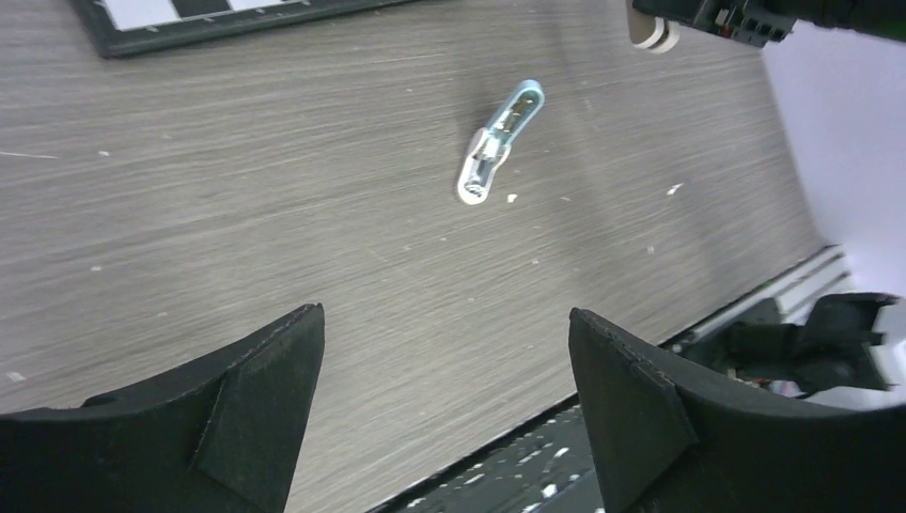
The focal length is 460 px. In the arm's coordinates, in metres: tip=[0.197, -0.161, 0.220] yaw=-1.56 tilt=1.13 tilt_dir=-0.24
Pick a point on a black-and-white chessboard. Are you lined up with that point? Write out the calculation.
Black-and-white chessboard: pixel (134, 27)
Where the gripper would land if lowered vertically: (314, 333)
Offset right in the picture ≈ -0.126 m
Offset up in the picture ≈ 0.185 m
Picture right, in the arm's axes = (cos(yaw), sin(yaw)) = (cos(-1.56), sin(-1.56)) = (0.011, -1.000)
Picture up, in the arm's axes = (-sin(yaw), cos(yaw)) = (1.000, 0.011)
Move = offset right × picture right + offset up × picture up = -0.126 × (0.011, -1.000) + 0.185 × (1.000, 0.011) = (0.184, 0.128) m
Target = tip + move = (0.197, -0.161) + (0.184, 0.128) = (0.381, -0.033) m
Distance to move = √(0.184² + 0.128²) = 0.224 m
Lined up (within 0.02 m)? 0.224 ≥ 0.02, so no
